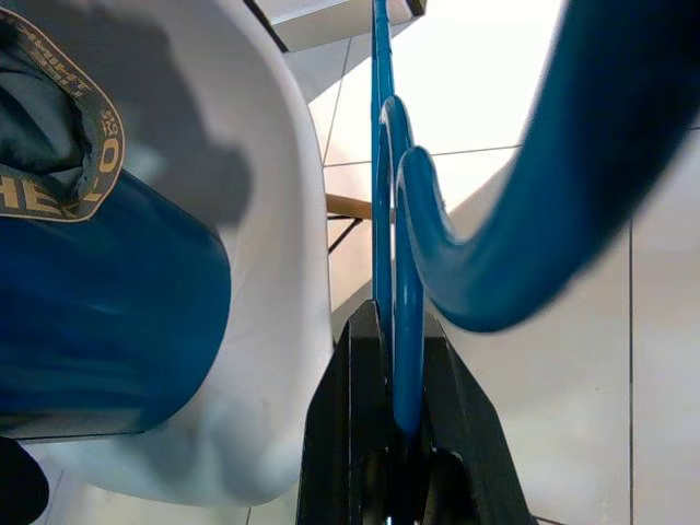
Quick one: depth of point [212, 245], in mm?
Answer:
430 millimetres
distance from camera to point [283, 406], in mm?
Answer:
328 millimetres
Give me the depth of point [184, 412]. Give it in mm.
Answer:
391 millimetres
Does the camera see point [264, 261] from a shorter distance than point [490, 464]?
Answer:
no
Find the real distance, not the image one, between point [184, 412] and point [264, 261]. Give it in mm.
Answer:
150 millimetres
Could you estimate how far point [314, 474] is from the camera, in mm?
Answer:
61 millimetres
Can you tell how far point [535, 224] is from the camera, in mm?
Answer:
55 millimetres
